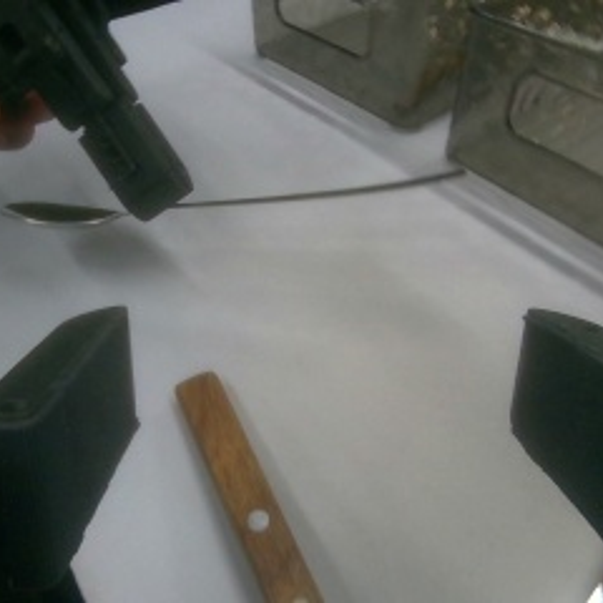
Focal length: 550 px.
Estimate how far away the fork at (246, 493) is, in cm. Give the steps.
True size ≈ 1.5 cm
Opposite edges: (221, 505), (267, 485)
Apparent size = √((267 − 221)² + (505 − 485)²) = 50 px
Distance = focal length × true size ÷ apparent size = 550 × 1.5 ÷ 50 = 16.5 cm
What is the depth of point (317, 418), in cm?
19.2
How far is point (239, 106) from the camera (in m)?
0.34
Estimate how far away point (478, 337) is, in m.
0.21
